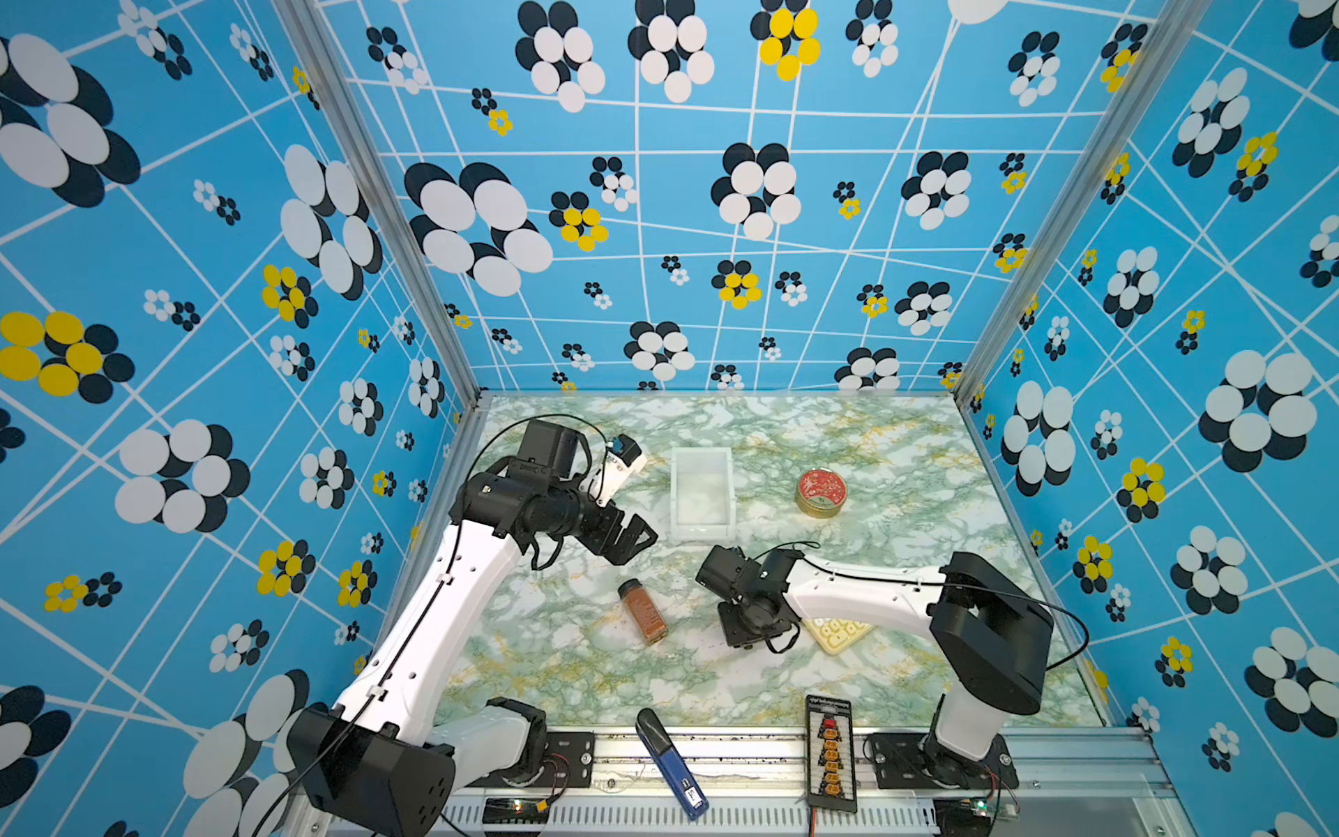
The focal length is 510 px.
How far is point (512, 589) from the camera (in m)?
0.925
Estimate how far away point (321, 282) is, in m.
0.774
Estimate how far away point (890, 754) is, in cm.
74.9
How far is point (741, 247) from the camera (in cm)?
98.4
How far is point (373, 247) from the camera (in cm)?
89.8
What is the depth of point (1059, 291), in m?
0.956
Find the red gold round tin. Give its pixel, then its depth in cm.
(820, 493), 100.4 cm
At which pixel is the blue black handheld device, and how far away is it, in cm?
(648, 725), 73.3 cm
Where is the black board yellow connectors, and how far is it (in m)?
(829, 746), 0.743 m
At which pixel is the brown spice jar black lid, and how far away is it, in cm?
(653, 630), 84.1 cm
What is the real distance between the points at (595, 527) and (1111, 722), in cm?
88.5
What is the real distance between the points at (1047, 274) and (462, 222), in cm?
110.2
